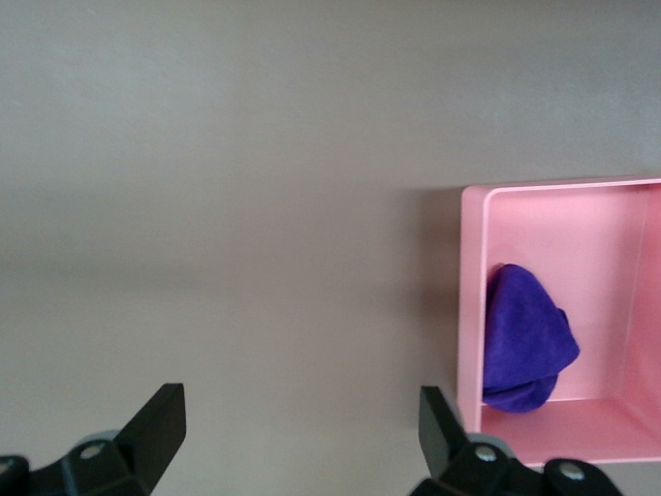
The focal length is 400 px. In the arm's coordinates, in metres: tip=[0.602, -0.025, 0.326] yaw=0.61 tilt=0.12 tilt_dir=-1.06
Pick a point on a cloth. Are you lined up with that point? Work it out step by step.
Cloth: pixel (531, 345)
Going straight down, the gripper lands at: (324, 234)
Offset right in the picture ≈ 0.251 m
Offset up in the picture ≈ -0.134 m
Picture right, in the arm's axes = (cos(yaw), sin(yaw)) = (cos(0.61), sin(0.61)) = (0.820, 0.573)
Picture up, in the arm's axes = (-sin(yaw), cos(yaw)) = (-0.573, 0.820)
Move = offset right · picture right + offset up · picture up = 0.251 · (0.820, 0.573) + (-0.134) · (-0.573, 0.820) = (0.283, 0.034) m
Goal = tip + move = (0.602, -0.025) + (0.283, 0.034) = (0.885, 0.009) m
Length of the move = √(0.283² + 0.034²) = 0.285 m
Lined up (within 0.02 m)? 0.285 ≥ 0.02, so no
